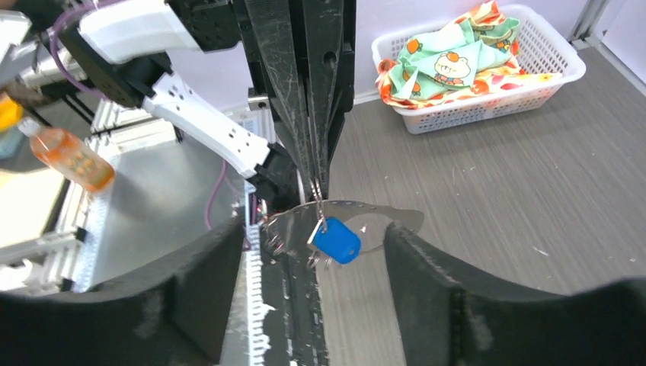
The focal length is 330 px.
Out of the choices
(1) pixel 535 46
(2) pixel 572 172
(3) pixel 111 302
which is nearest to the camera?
(3) pixel 111 302

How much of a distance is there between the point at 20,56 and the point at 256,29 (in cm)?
64.1

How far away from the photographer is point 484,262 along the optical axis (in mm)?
544

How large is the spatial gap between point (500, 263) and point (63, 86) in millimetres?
1568

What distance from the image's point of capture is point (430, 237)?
58.4cm

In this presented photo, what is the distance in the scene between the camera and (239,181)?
2.399ft

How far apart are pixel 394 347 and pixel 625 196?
18.52 inches

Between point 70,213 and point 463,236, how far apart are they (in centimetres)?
86.9

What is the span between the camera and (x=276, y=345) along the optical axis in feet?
1.762

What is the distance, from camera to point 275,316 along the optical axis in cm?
56.1

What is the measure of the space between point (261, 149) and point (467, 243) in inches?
15.19

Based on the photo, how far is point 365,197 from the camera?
2.132 ft

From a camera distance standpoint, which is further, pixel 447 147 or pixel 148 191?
pixel 148 191

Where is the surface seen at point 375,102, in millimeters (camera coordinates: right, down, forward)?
(133, -200, 779)

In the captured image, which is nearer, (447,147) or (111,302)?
(111,302)

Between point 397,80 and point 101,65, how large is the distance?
46.8cm

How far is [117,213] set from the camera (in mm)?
749

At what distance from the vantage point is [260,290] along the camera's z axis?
58.9 centimetres

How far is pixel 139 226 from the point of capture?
2.356ft

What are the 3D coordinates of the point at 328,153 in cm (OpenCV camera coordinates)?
(0.6, -2.2, 21.7)

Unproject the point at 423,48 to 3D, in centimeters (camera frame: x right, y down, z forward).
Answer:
(22.6, -30.1, 71.3)

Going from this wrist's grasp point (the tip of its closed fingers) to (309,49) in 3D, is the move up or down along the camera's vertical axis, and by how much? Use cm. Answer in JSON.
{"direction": "up", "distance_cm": 9.5}

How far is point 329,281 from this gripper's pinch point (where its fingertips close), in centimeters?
45.3

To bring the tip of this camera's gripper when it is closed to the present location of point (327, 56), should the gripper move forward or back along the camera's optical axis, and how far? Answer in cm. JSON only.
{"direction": "forward", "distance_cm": 4.0}

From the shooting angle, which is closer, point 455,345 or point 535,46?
point 455,345

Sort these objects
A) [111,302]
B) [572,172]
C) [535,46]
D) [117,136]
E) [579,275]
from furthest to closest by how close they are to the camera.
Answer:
[117,136] > [535,46] > [572,172] > [579,275] > [111,302]

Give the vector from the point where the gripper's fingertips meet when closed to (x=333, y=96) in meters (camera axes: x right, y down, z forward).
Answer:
(0.012, -0.074, 0.054)
